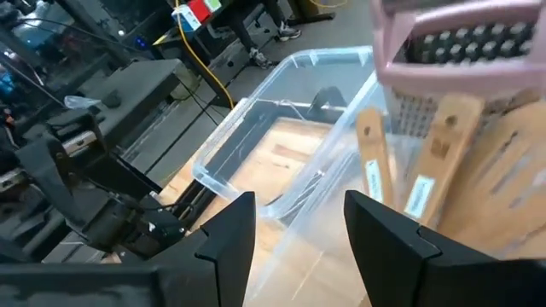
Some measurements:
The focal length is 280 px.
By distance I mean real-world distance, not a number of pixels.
dist the spot at <95, 105> to the spot at <479, 180>?
Answer:
about 1050mm
dist the spot at <445, 225> to the spot at <226, 194>?
Answer:
about 214mm
dist the spot at <164, 21> to the spot at <438, 128>?
Answer:
about 3888mm
Which one's further back, the spot at <226, 194> or the spot at <438, 128>?
Answer:
the spot at <226, 194>
